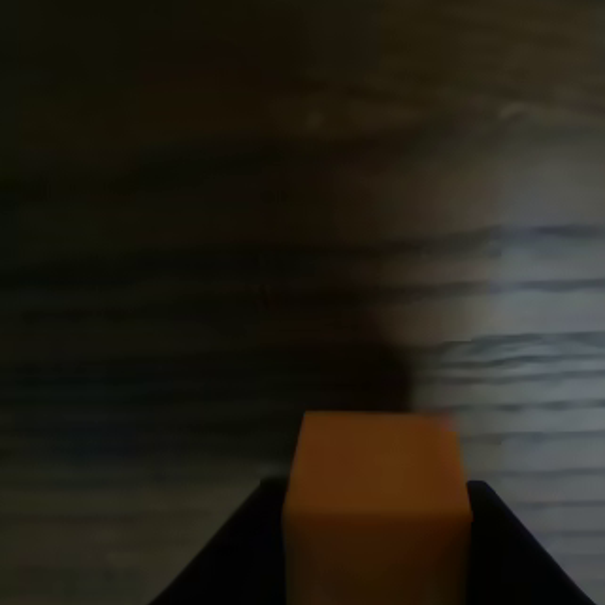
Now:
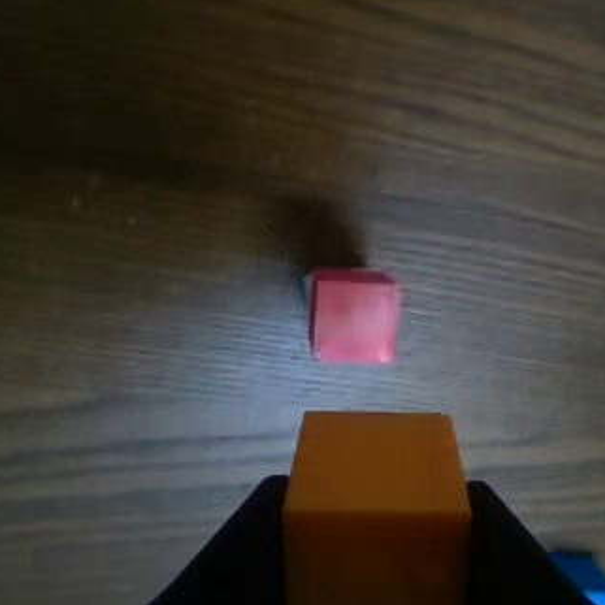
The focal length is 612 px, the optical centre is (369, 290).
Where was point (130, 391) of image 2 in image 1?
[492, 112]
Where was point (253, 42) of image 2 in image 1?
out of view
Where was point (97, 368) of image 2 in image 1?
[424, 54]
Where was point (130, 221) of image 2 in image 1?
out of view
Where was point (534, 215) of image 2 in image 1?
out of view
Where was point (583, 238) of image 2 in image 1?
out of view
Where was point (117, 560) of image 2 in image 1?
hidden
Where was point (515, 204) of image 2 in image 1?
out of view
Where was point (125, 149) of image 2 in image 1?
out of view
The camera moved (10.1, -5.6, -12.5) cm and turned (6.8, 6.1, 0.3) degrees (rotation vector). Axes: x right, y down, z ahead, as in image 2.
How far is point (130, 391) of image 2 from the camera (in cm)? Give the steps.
Same point in image 1: (492, 112)
Lens distortion: small
Corrected for the turn = (492, 112) rotated by (-6.8, -6.1, -0.3) degrees = (422, 190)
Shift in x = 422 − 130 = 292 px
Pixels from centre = 422 − 369 = 53 px
Depth = (focal length × move right − pixels from centre × move ahead) / shift = (612 × 10.1 − 53 × (-12.5)) / 292 = (6181.2 − (-662.5)) / 292 = 6843.7 / 292 = 23.4 cm
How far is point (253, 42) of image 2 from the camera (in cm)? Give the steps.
Same point in image 1: out of view, so can't triangulate
Depth by eye ≈ 21.9 cm
